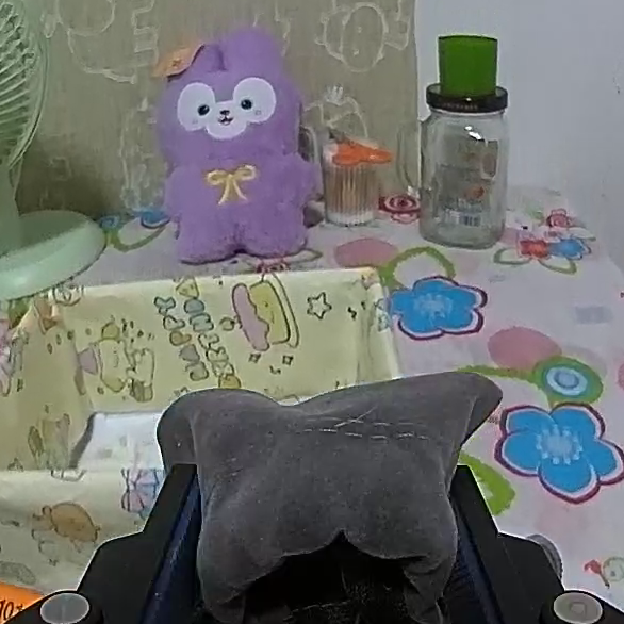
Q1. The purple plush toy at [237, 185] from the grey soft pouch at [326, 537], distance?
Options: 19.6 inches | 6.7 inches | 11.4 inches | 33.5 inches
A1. 19.6 inches

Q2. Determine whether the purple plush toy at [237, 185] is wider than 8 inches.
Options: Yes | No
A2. No

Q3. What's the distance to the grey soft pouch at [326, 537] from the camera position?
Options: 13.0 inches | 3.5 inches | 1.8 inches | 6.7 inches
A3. 3.5 inches

